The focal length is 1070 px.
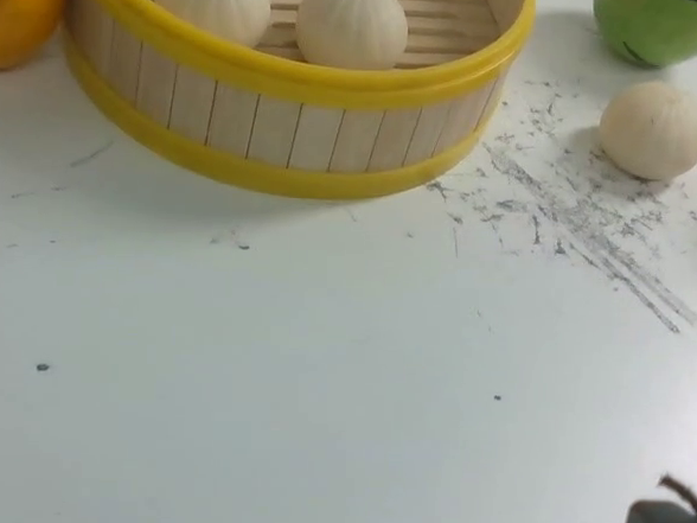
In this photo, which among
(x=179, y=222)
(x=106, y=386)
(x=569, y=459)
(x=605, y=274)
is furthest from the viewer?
(x=605, y=274)

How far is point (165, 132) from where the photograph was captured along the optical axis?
1.545 ft

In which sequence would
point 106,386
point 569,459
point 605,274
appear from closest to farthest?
point 106,386, point 569,459, point 605,274

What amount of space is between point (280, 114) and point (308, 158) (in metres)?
0.027

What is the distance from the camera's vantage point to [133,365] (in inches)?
15.67

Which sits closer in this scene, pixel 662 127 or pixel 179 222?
pixel 179 222

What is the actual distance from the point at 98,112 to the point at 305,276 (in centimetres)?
12.8

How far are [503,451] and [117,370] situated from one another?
15.0 cm

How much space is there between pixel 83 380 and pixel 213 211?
0.348 ft

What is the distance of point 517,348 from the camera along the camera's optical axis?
450 millimetres

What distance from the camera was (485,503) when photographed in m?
0.393

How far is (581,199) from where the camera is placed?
524mm

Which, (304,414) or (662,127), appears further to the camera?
(662,127)

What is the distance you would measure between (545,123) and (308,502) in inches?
10.46

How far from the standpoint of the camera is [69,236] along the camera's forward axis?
434mm

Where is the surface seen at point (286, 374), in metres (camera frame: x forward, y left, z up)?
(0.412, 0.024, -0.044)

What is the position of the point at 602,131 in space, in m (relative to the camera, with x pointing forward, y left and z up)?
(0.544, -0.126, 0.065)

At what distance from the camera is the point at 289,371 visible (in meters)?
0.413

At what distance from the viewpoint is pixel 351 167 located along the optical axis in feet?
1.555

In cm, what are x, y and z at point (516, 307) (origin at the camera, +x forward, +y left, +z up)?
(46.6, -7.2, -2.0)

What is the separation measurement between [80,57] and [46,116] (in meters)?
0.034

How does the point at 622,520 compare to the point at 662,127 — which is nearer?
the point at 622,520

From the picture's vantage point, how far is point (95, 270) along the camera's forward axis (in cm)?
42.5
